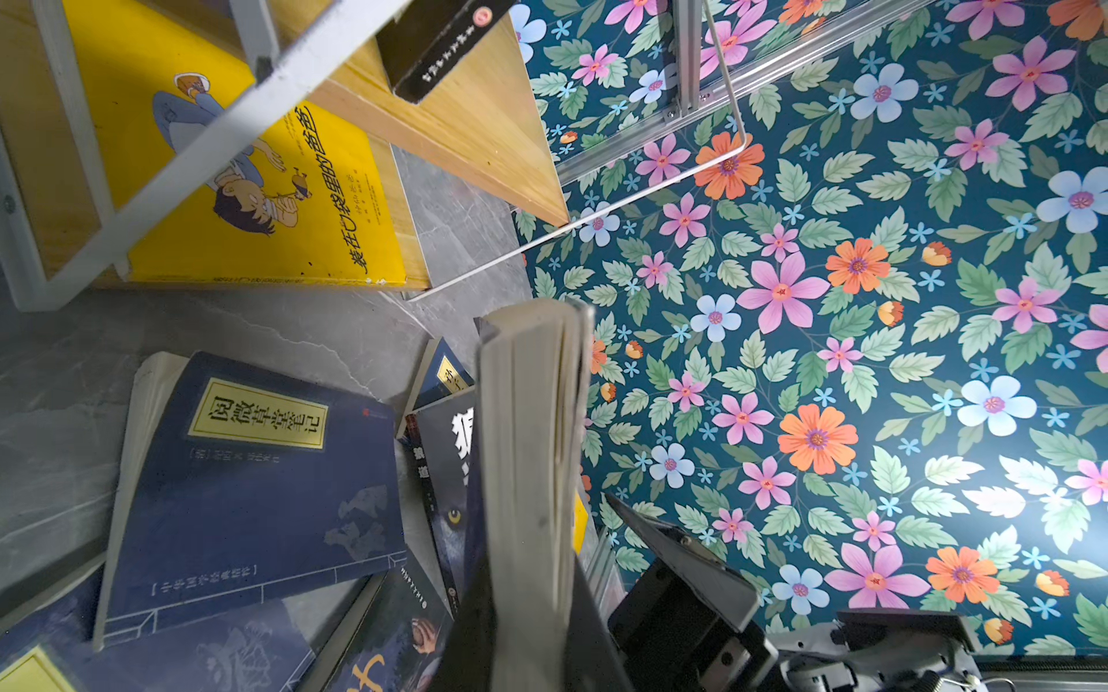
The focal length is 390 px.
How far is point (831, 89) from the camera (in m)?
0.675
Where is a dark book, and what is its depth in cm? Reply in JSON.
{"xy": [259, 500], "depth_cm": 24.2}
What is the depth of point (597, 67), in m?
0.599
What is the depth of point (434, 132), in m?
0.166
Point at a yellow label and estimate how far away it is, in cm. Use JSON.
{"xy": [244, 414], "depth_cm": 23.5}
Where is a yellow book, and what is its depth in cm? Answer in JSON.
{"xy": [286, 217], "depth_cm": 27.4}
